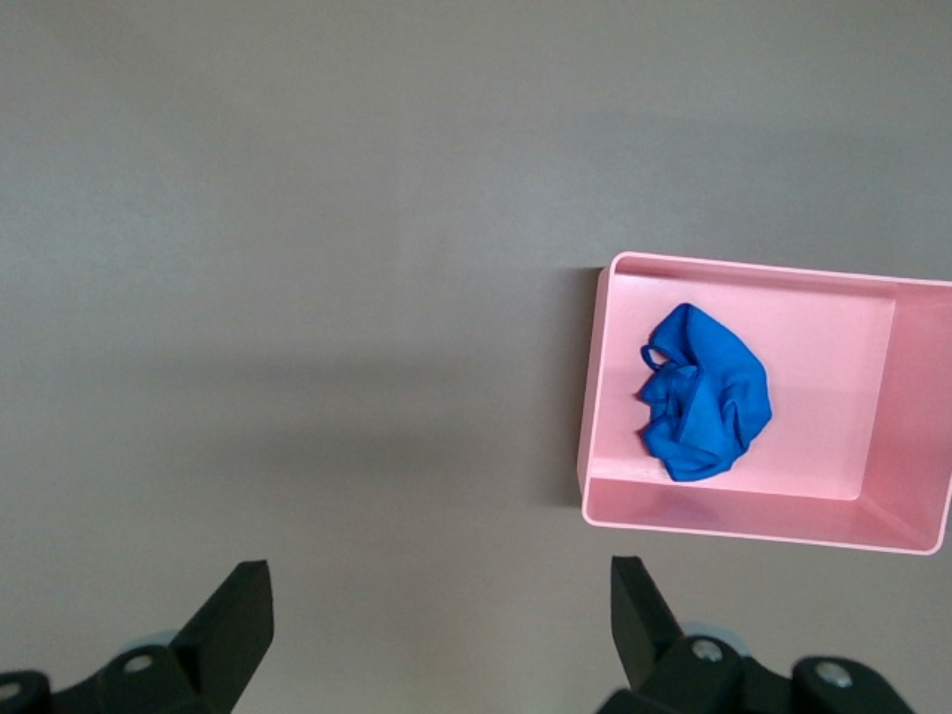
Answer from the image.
I need the distance between the fingertips and the cloth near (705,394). (Unit: metres)
approx 0.45m

